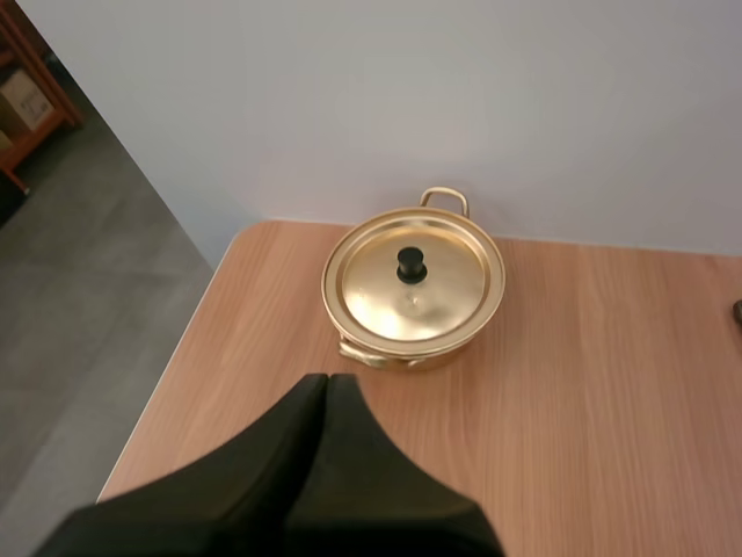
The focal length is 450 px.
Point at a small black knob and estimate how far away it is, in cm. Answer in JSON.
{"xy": [410, 272], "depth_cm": 40.0}
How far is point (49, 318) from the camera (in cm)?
157.6
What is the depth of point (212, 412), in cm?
43.8
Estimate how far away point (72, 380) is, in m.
1.412
